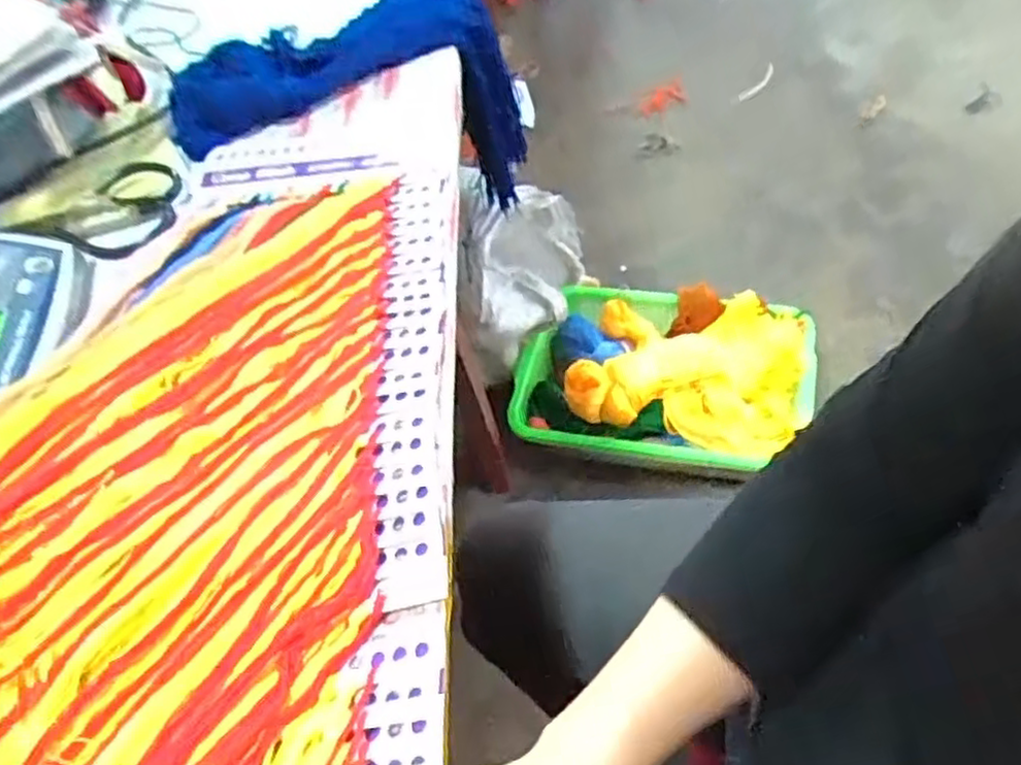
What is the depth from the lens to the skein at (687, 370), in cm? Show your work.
Edge pixels: (561, 376), (803, 376)
Physical span across the line of sight ≈ 37.7 cm
Span in pixels = 803 − 561 = 242 px
Focal length ≈ 740 px
Depth = focal length × physical span ÷ span in pixels = 740 × 37.7 ÷ 242 = 115.3 cm
